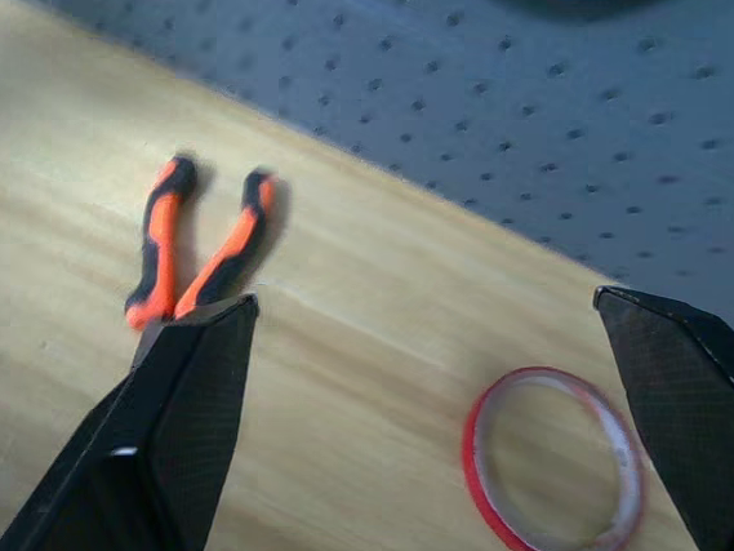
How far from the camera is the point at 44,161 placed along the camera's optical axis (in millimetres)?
252

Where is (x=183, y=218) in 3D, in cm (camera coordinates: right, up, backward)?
(-9.0, 2.8, -25.2)

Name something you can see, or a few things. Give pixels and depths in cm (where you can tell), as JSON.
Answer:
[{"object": "orange-and-black needle-nose pliers", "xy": [161, 239]}, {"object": "red tape roll", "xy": [555, 484], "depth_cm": 22.7}]

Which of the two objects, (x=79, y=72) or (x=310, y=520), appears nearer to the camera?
(x=310, y=520)

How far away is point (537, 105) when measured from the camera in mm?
236

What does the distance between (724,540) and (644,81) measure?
0.628ft

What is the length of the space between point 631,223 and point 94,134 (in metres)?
0.287

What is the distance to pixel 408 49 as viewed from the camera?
24.0 cm

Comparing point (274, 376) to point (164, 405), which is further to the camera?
point (274, 376)

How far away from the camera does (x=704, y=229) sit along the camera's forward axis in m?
0.248

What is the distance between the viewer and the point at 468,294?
0.877ft

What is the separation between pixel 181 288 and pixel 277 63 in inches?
5.35

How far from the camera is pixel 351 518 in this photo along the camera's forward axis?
200 millimetres

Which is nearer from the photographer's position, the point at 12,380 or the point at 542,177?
the point at 12,380

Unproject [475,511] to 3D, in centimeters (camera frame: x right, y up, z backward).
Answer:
(4.6, -10.0, -21.4)

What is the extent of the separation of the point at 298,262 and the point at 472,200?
111 mm

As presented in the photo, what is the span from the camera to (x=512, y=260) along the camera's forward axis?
0.286m

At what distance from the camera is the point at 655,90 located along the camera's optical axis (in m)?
0.205
